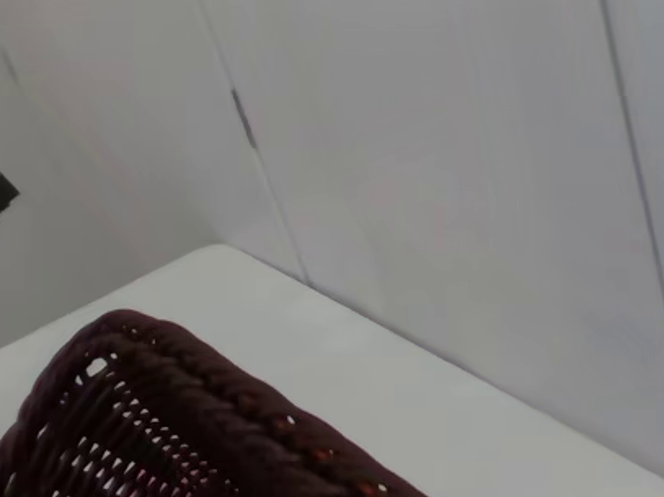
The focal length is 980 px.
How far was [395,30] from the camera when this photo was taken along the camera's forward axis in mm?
458

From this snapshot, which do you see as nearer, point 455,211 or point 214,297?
point 455,211

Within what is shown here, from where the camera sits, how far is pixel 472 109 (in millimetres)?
435

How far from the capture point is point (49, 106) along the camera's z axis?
120.7 centimetres

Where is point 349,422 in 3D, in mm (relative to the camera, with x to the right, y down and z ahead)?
(10, 102, 573)

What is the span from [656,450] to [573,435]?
59 mm

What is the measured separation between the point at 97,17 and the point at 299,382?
0.401 meters

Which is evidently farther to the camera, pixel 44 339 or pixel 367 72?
pixel 44 339

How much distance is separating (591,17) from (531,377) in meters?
0.226

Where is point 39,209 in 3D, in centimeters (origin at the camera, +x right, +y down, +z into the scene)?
(-37.8, -5.0, 129.8)

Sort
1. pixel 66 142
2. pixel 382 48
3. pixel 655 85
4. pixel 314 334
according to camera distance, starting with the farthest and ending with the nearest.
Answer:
pixel 66 142 > pixel 314 334 > pixel 382 48 > pixel 655 85

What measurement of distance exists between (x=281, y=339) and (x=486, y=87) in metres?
0.325

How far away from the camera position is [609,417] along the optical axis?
0.465 metres

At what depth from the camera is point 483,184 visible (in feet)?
1.503

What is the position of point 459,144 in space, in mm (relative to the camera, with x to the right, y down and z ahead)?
(59, -49, 460)

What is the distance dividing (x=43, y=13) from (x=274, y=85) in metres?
0.483

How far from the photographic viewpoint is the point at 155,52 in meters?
0.771

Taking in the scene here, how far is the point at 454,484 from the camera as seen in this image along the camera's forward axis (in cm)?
49.3

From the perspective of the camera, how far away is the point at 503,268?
19.00 inches

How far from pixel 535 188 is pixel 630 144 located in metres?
0.070

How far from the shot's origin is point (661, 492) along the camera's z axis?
17.39 inches

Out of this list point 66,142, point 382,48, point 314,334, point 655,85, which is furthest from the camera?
point 66,142
